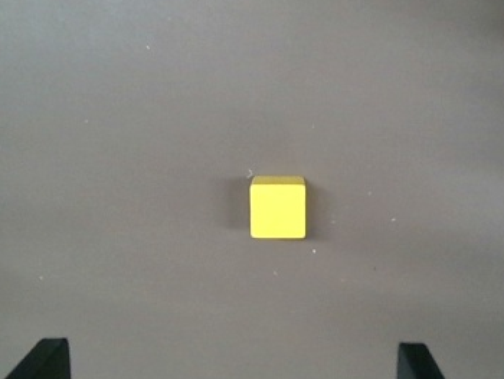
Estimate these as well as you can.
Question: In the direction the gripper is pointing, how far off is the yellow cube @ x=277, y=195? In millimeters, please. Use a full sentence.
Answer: Along the tool axis, the yellow cube @ x=277, y=195 sits beyond the tool tip by 337 mm.

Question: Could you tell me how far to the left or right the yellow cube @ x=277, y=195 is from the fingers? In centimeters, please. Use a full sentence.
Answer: For the fingers to line up with the yellow cube @ x=277, y=195, the hand should shift 1.5 cm right.

